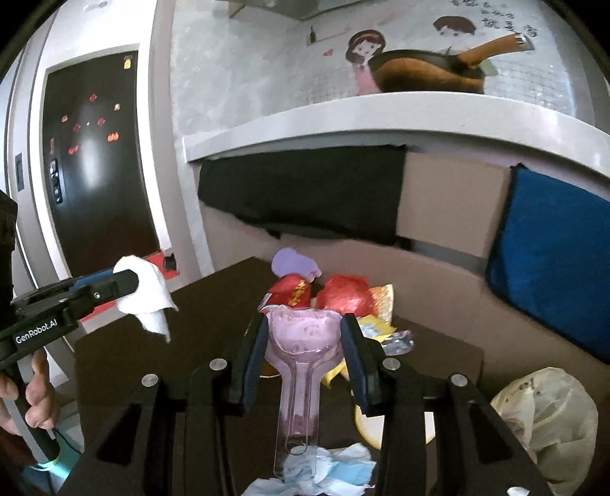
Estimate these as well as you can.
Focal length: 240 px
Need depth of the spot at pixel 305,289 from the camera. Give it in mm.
406 millimetres
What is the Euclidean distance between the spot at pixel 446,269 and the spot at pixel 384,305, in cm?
12.0 centimetres
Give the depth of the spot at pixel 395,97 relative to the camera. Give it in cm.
23.4 centimetres
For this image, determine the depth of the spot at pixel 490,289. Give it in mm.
251 millimetres
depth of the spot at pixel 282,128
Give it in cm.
39.1 centimetres
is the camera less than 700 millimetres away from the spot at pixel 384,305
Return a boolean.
true
